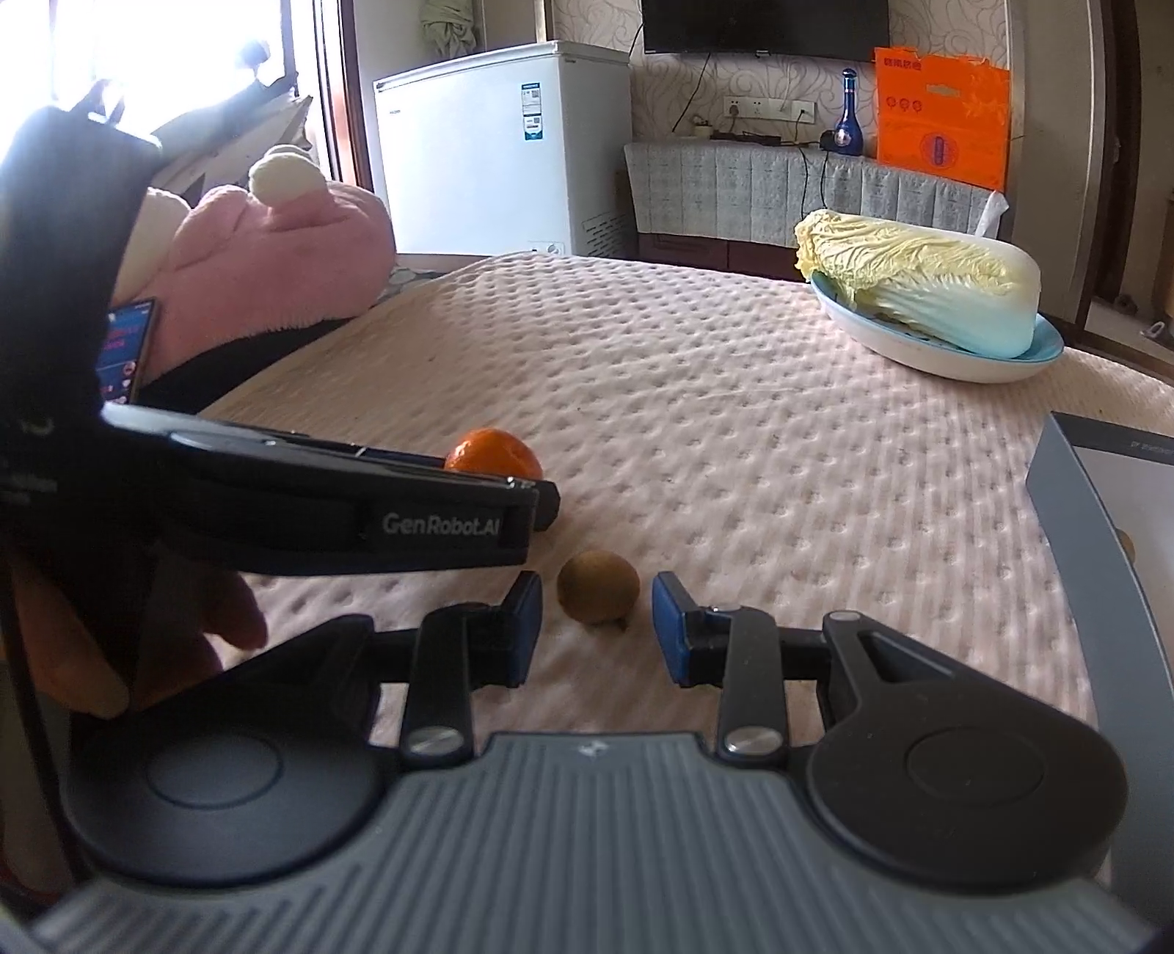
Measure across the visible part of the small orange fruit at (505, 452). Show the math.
True size ~ 3.2 cm
Edge pixels: (455, 447), (536, 456)
Size in the image = sqrt((536 - 455)**2 + (456 - 447)**2) = 81 px
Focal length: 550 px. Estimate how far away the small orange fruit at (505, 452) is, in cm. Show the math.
Distance = focal length * true size / size in the image = 550 * 3.2 / 81 = 21.7 cm
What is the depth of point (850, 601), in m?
0.172
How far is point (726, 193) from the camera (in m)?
1.561
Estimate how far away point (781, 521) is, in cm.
21.0
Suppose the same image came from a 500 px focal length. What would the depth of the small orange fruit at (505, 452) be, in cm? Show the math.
Distance = focal length * true size / size in the image = 500 * 3.2 / 81 = 19.8 cm
